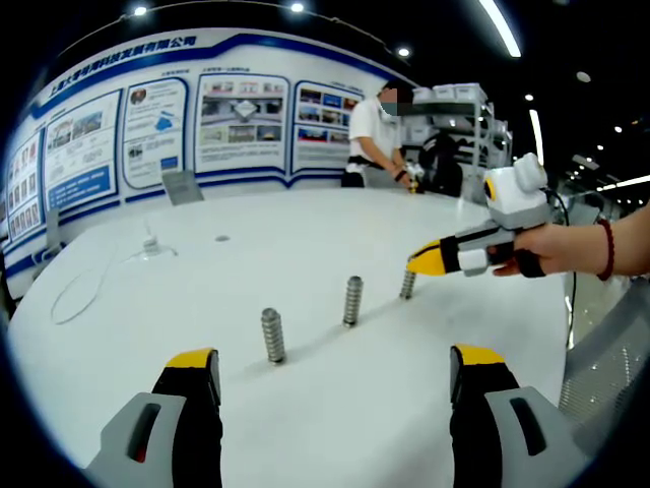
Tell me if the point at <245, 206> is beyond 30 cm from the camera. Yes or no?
yes

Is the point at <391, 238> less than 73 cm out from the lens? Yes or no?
yes

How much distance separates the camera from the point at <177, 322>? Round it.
about 19 cm

